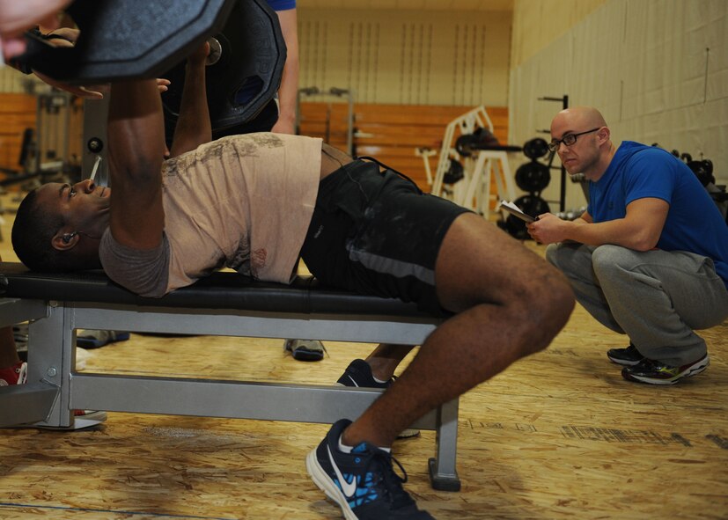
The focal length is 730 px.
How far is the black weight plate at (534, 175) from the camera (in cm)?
655.1
